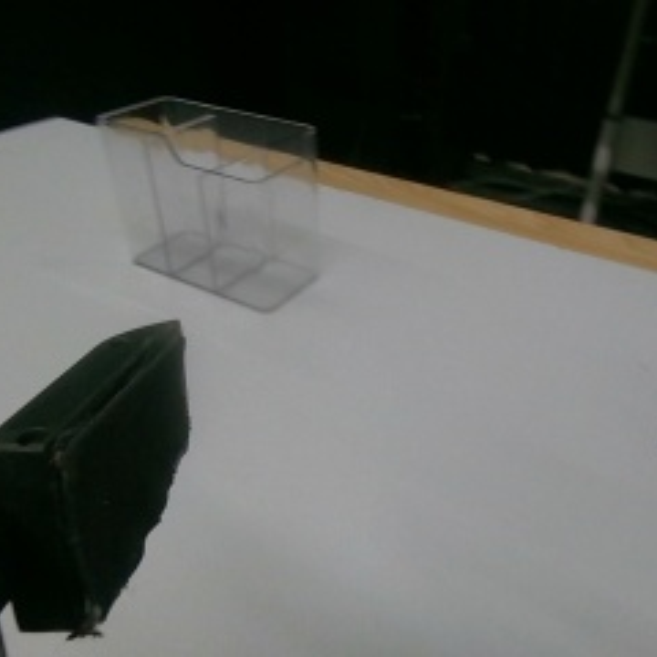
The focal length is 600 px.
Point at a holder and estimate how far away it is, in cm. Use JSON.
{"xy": [212, 203], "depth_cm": 34.3}
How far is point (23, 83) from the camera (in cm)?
102.1
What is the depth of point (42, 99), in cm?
106.1
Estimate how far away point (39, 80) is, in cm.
104.8
